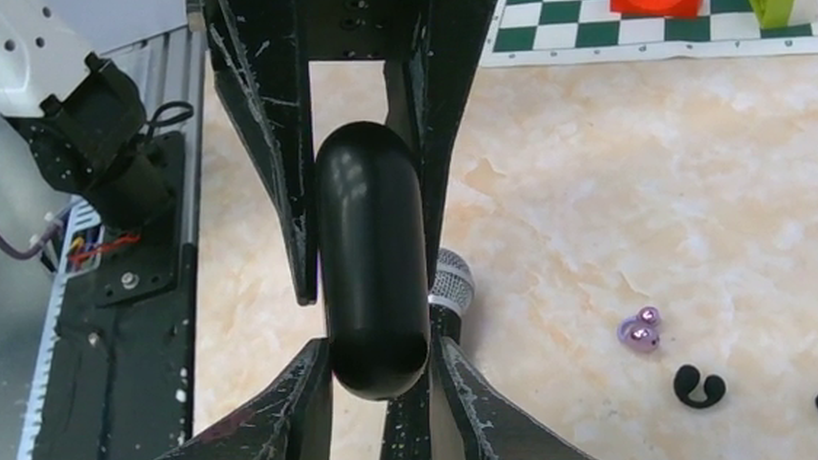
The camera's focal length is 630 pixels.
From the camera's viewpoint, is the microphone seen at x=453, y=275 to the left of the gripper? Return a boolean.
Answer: false
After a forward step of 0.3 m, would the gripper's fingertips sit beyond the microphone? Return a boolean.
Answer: true
